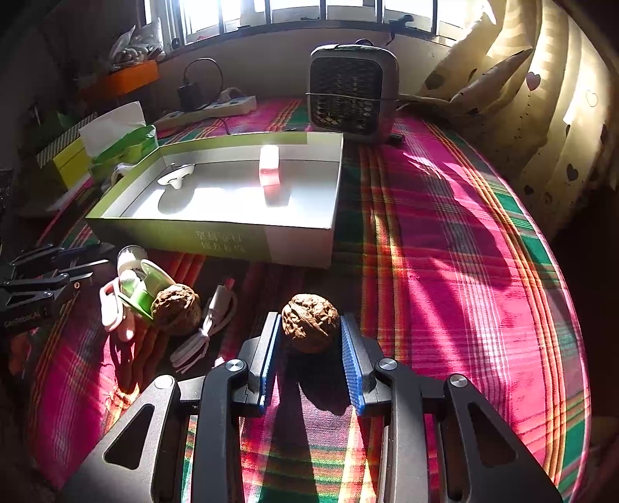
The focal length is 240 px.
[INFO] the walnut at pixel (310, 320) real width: 29 millimeters
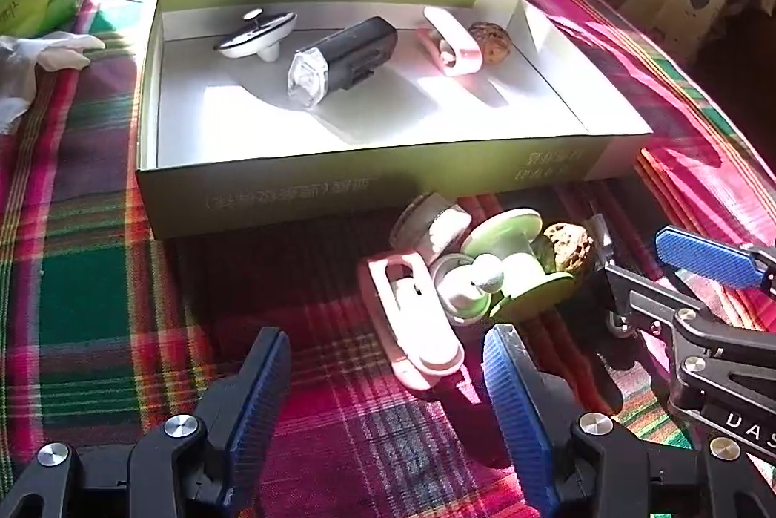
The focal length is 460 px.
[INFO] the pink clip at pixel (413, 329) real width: 22 millimeters
